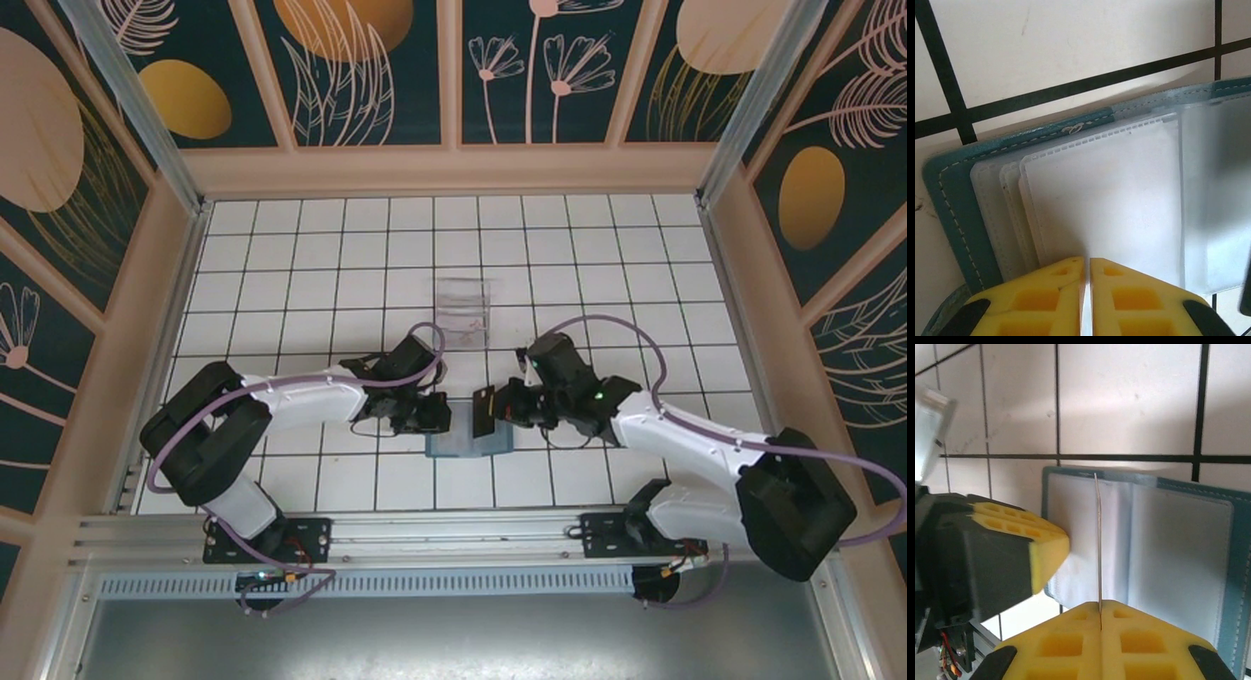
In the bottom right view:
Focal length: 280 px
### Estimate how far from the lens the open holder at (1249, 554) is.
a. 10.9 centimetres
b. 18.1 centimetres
a

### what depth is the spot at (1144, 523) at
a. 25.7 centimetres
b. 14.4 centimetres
b

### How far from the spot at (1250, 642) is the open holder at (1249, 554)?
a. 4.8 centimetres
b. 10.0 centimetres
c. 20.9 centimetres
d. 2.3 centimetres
a

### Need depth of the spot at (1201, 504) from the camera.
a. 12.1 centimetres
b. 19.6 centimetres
a

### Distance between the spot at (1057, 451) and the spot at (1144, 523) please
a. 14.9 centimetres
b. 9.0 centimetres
b

